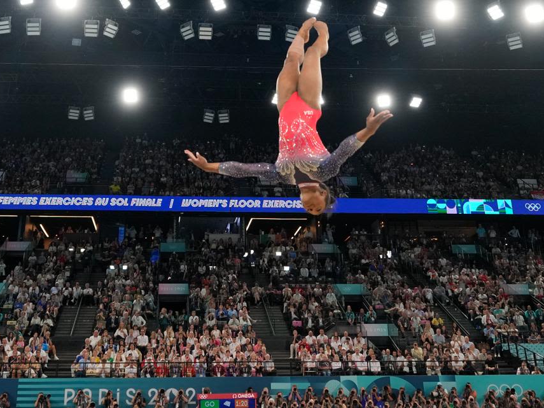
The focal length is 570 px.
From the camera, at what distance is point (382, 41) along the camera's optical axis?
74.5ft

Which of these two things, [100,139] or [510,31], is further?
[100,139]

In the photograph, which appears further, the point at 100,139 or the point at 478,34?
the point at 100,139

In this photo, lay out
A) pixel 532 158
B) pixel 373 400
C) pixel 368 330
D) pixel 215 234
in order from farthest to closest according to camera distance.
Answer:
1. pixel 532 158
2. pixel 215 234
3. pixel 368 330
4. pixel 373 400

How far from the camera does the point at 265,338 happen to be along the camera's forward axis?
17473mm

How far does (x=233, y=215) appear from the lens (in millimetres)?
26349

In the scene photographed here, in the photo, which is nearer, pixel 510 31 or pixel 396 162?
pixel 510 31

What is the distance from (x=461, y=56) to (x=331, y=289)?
1195cm

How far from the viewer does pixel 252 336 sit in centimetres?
1621

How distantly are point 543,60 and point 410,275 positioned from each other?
36.9 ft

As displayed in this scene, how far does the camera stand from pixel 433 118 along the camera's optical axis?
102ft

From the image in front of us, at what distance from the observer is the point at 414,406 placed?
12853 mm

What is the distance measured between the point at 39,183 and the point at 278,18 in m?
12.3

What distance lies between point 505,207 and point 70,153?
19985 mm

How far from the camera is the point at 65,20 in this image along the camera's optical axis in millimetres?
19791

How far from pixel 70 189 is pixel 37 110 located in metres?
7.09

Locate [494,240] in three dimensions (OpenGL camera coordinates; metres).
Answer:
(9.84, -1.61, -24.73)

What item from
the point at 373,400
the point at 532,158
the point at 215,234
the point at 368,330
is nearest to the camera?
the point at 373,400

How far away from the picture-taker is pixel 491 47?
23205 mm

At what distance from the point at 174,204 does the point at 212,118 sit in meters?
4.92

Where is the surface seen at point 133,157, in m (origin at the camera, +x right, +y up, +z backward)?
(-6.55, 2.21, -27.50)

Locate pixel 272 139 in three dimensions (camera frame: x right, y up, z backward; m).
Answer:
(0.01, 3.48, -30.89)

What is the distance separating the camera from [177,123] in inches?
1201
